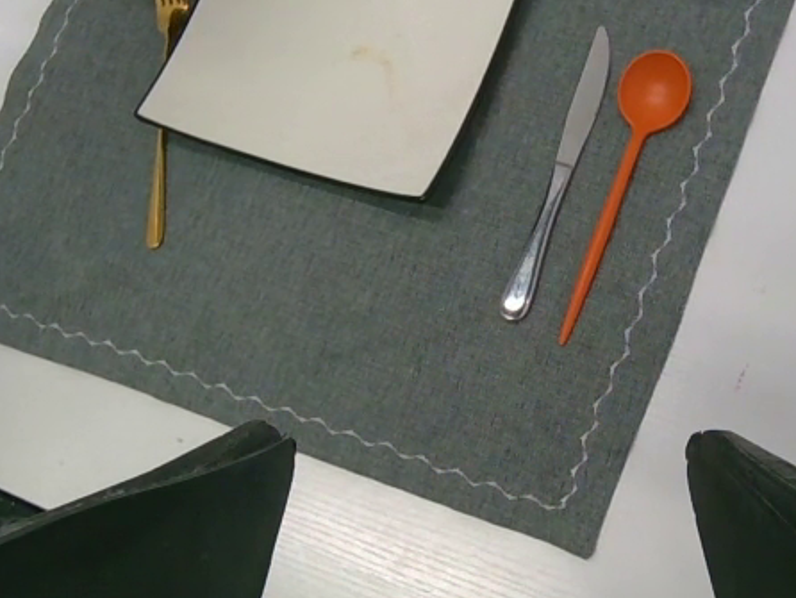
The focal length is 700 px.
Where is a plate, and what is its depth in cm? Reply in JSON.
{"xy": [334, 50], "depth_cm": 44.3}
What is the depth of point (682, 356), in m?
0.381
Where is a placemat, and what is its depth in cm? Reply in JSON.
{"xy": [315, 307], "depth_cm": 42.4}
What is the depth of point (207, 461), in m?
0.113
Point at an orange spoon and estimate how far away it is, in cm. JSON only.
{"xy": [655, 90], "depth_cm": 39.8}
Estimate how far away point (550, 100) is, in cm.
41.8
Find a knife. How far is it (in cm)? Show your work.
Position in the image: (593, 84)
Endpoints: (510, 320), (608, 41)
Size in pixels = sqrt((608 - 510)^2 + (320 - 41)^2) = 296 px
Actual size ≈ 17.9 cm
Depth = focal length * actual size / size in pixels = 700 * 17.9 / 296 = 42.3 cm
